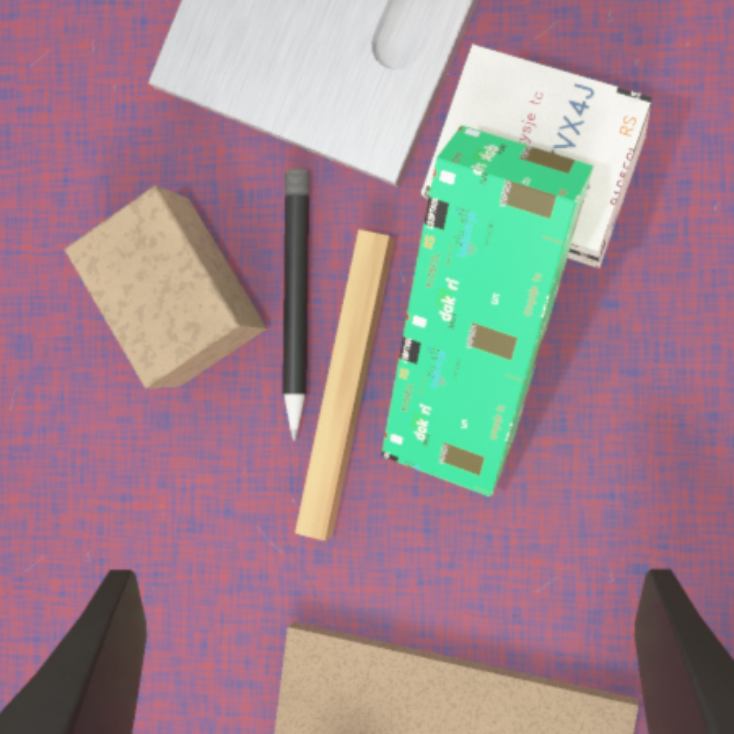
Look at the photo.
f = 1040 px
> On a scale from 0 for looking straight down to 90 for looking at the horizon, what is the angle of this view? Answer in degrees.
13
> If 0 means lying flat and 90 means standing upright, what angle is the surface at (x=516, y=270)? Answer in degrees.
38
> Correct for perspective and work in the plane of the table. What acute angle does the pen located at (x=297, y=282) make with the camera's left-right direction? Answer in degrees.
89
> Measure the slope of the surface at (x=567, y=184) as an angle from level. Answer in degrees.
52
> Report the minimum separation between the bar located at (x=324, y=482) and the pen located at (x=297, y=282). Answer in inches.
0.3
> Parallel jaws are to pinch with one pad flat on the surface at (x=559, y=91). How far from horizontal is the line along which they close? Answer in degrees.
90
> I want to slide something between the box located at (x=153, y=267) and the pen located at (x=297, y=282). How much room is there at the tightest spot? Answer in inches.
0.3
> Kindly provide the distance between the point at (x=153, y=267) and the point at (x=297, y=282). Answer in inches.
2.1
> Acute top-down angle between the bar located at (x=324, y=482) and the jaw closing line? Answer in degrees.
78
